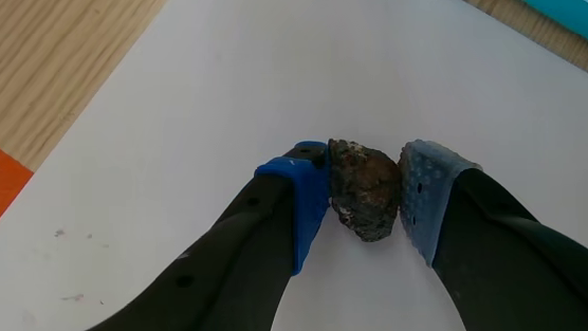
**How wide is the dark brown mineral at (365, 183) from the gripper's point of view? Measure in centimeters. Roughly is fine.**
2 centimeters

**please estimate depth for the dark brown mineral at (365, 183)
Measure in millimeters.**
124 millimeters

